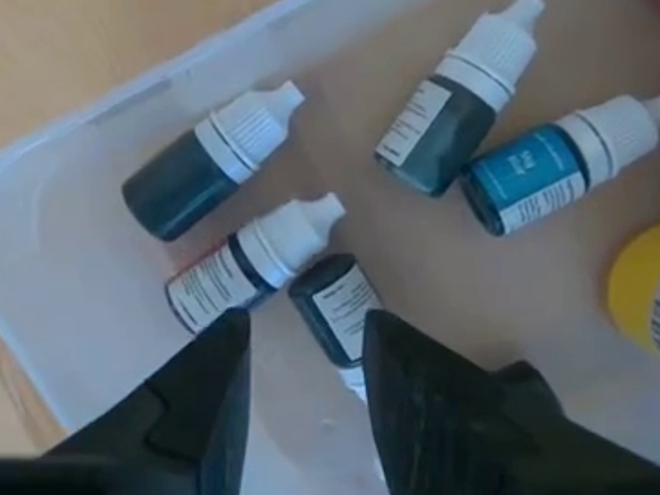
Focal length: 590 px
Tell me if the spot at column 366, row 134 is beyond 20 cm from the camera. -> no
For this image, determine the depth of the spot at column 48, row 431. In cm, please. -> 17.2
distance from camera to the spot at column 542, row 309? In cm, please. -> 16.6
